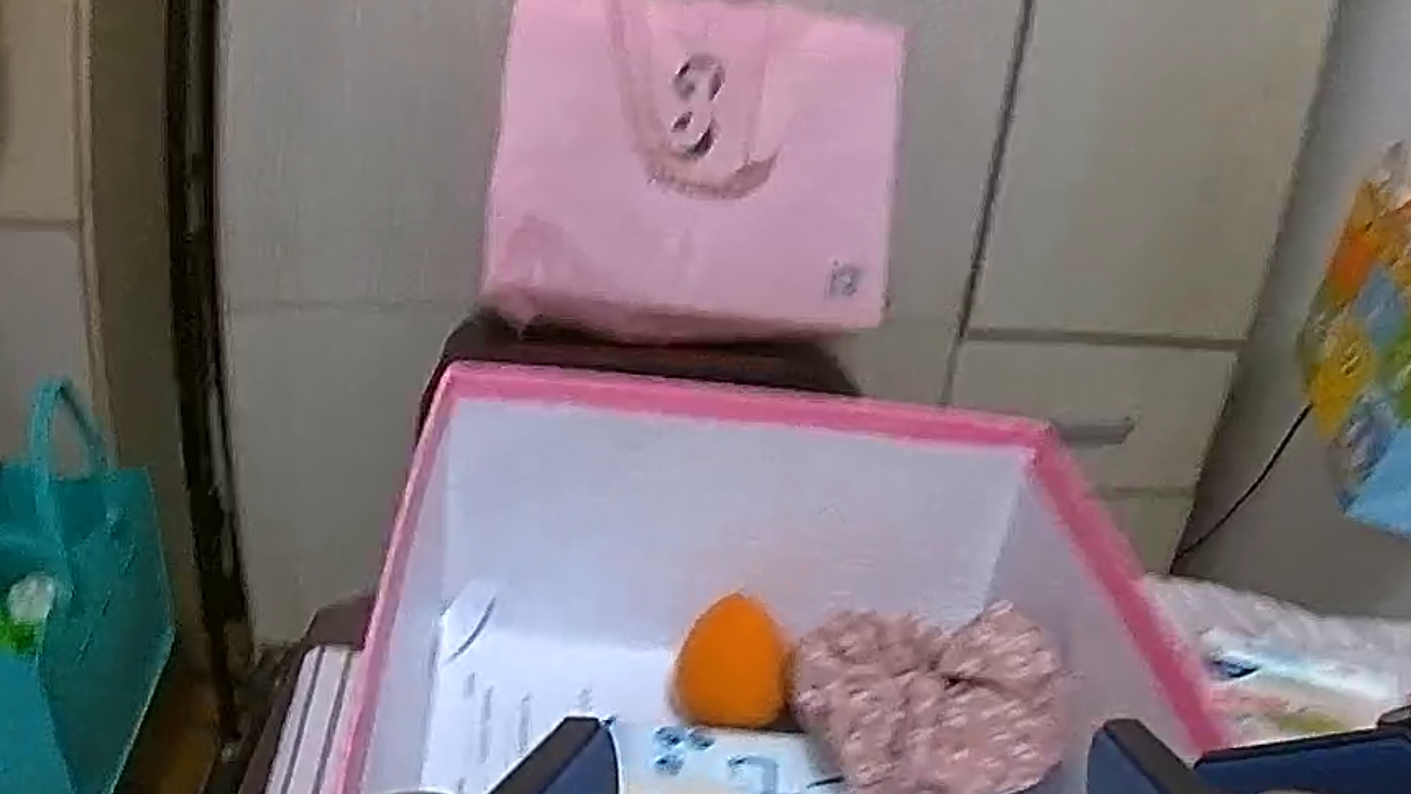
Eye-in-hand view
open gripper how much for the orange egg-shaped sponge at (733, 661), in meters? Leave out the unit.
0.040

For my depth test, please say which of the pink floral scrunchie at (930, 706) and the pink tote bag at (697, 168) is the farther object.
pink tote bag

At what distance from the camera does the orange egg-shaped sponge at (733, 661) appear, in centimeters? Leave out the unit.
39.2

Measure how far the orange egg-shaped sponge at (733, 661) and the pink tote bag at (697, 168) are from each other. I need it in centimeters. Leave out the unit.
62.5

